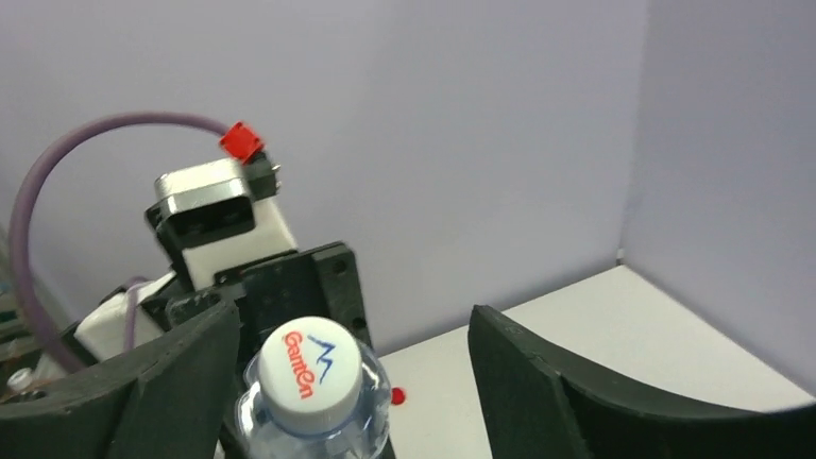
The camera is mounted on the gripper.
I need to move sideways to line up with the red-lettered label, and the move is 1.4 centimeters left.
